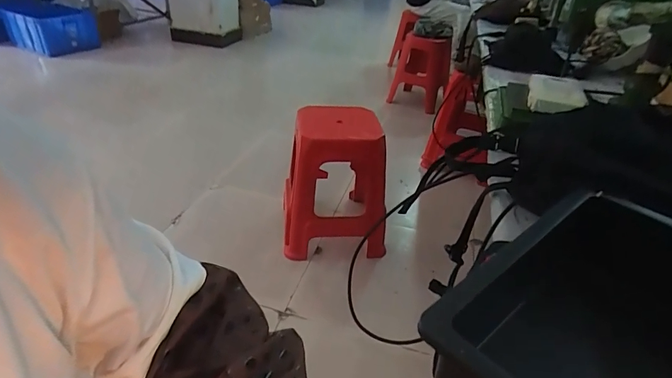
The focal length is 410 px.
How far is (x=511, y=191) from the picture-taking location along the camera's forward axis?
62.1 centimetres

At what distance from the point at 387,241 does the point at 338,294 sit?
0.325 m

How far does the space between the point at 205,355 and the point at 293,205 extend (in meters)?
1.177

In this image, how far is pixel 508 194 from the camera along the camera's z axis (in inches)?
24.57

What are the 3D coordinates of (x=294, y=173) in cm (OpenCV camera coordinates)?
(-14.7, -5.4, 144.6)

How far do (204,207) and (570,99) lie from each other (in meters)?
1.611

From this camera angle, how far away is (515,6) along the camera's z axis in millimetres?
1696

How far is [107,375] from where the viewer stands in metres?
0.306

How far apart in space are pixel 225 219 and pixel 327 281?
0.717 meters

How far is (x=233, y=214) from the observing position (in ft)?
6.186

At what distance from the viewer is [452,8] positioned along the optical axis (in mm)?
2643

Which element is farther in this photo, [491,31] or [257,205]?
[257,205]

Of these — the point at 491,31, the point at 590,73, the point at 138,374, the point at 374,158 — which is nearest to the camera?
the point at 138,374

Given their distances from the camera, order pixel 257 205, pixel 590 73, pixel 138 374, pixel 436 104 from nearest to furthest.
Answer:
pixel 138 374, pixel 590 73, pixel 257 205, pixel 436 104

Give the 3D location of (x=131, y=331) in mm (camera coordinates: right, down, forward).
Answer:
(-141, 98, 281)

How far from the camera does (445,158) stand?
0.785 meters

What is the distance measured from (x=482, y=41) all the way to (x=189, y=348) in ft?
5.744

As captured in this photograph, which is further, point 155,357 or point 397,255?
point 397,255

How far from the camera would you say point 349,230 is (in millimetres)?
1427

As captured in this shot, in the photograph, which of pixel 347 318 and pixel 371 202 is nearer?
pixel 347 318

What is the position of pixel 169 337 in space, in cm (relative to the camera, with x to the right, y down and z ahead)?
(-13.1, 11.7, 32.0)

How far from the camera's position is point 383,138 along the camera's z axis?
4.398 ft

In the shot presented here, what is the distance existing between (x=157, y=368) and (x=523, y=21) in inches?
68.64
